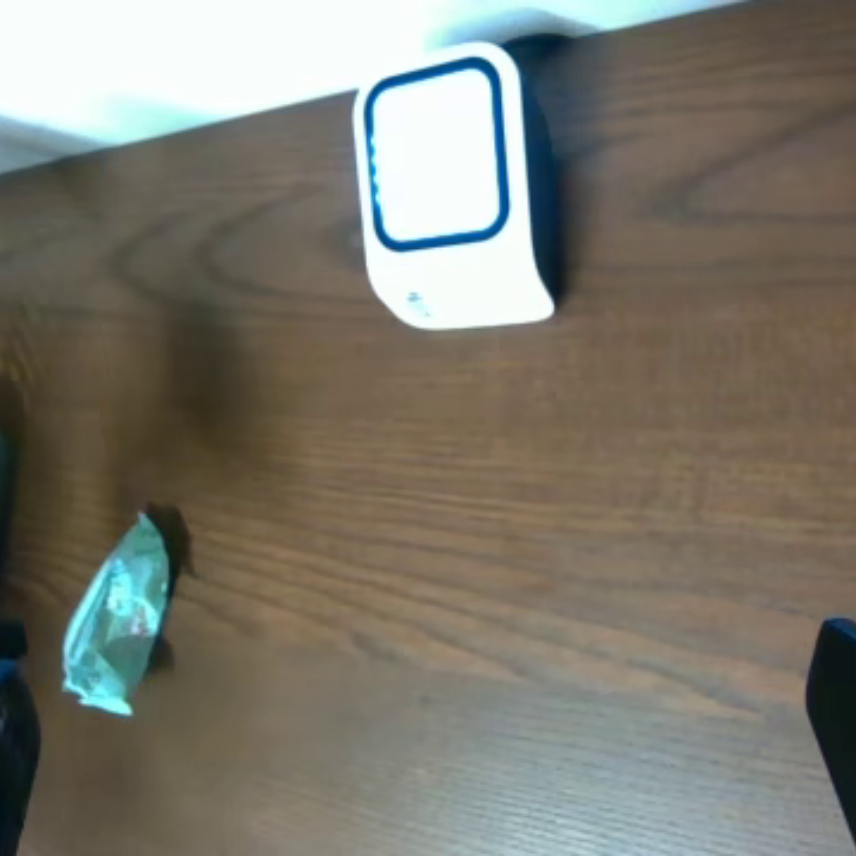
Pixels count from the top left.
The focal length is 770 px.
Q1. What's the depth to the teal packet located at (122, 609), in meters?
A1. I'd say 0.47 meters.

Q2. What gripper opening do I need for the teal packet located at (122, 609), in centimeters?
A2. About 5 centimeters.

